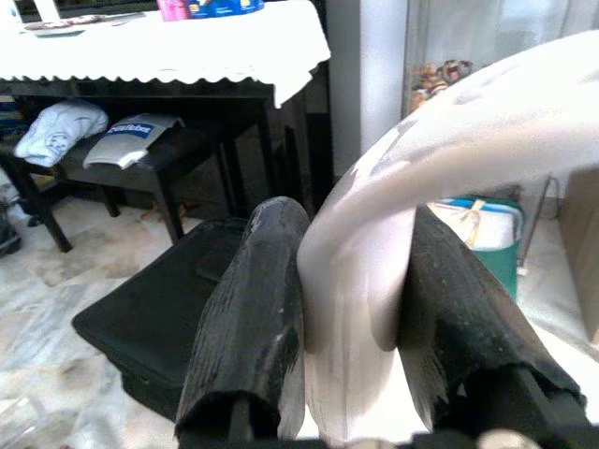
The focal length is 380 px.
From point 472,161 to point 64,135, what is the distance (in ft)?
3.998

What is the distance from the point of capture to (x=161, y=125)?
1012 millimetres

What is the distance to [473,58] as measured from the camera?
1.062 m

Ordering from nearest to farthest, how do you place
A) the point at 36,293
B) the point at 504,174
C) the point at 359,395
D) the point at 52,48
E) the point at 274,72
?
the point at 504,174
the point at 359,395
the point at 274,72
the point at 52,48
the point at 36,293

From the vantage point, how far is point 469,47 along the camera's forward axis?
1.048m

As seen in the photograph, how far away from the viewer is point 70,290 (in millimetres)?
1253

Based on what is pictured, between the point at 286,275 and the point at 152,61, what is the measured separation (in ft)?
2.943

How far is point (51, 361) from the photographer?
3.362 feet

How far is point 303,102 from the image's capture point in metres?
0.858

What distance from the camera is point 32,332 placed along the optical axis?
112.0cm

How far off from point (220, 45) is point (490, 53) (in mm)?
753

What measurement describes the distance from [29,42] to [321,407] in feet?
3.984

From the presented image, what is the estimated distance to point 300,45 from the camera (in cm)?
76.8

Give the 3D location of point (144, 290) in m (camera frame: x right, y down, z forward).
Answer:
(-0.349, 0.165, 0.879)

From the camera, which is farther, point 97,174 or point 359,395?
point 97,174

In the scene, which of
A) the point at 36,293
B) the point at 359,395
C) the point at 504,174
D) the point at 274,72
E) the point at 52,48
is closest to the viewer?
the point at 504,174

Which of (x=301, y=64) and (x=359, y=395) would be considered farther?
(x=301, y=64)

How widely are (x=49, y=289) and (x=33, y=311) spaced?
93 millimetres

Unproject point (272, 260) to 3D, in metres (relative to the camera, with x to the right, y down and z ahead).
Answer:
(-0.004, 0.007, 0.068)

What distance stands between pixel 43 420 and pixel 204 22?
0.964 metres

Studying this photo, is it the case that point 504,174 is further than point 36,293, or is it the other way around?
point 36,293

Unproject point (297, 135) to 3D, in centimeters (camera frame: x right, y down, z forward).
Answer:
(0.2, -19.3, 88.0)

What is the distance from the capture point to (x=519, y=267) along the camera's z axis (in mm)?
1084
